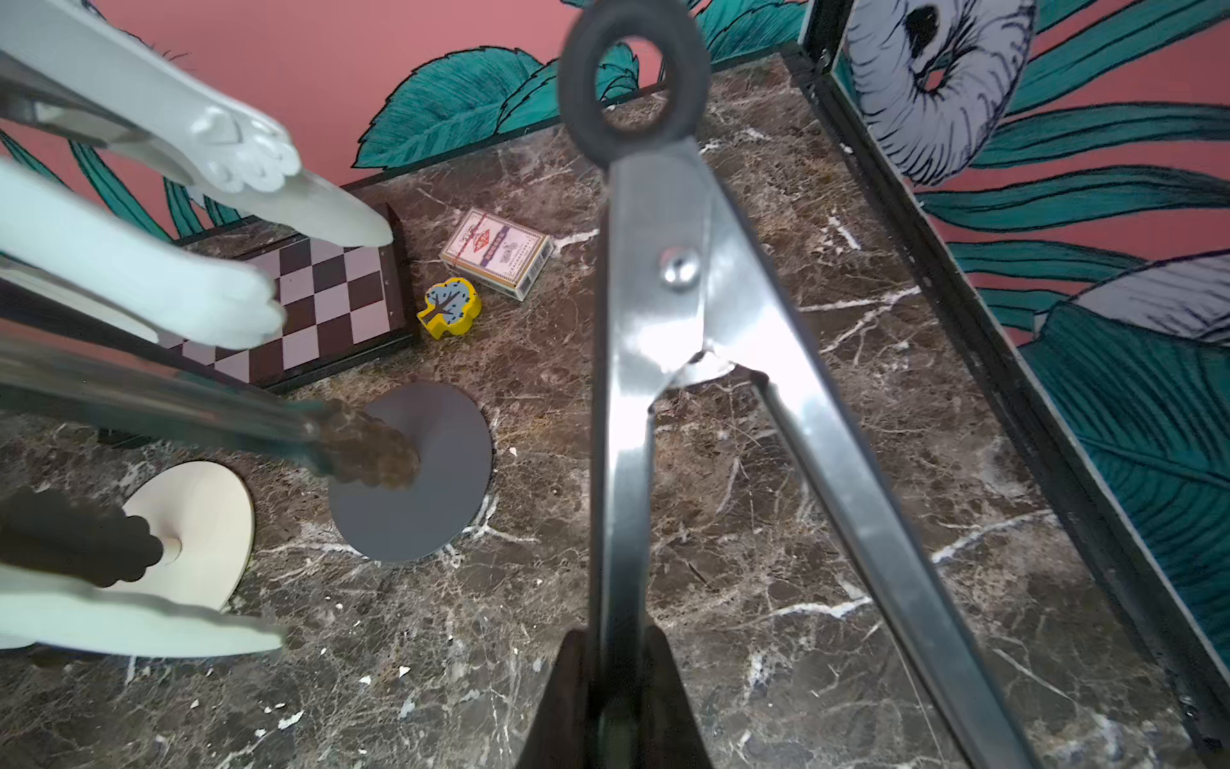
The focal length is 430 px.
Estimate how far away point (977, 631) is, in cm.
27.9
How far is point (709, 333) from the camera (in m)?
0.062
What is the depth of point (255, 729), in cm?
30.9
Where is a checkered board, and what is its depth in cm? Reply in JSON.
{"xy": [339, 286], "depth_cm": 39.6}
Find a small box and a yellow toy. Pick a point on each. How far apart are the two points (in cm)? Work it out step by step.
Small box: at (493, 249), depth ≈ 40.2 cm
Yellow toy: at (455, 305), depth ≈ 39.2 cm
Difference in the image plane ≈ 6.0 cm
Depth difference = 40.2 - 39.2 = 1.0 cm
Straight-line distance = sqrt(difference in the image plane^2 + depth difference^2) = sqrt(6.0^2 + 1.0^2) = 6.1 cm
